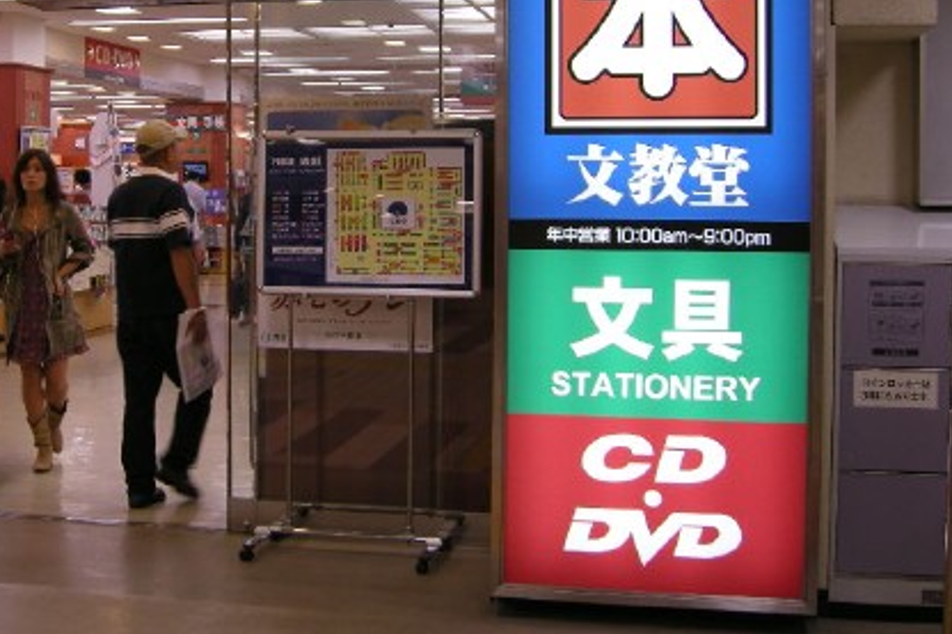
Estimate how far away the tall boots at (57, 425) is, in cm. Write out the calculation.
Endpoints: (62, 403), (59, 455)
Actual size ≈ 27.0 cm
Size in pixels = √((62 − 59)² + (455 − 403)²) = 52 px
Focal length ≈ 1520 px
Distance from the camera = focal length × actual size / size in pixels = 1520 × 27.0 / 52 = 789.2 cm
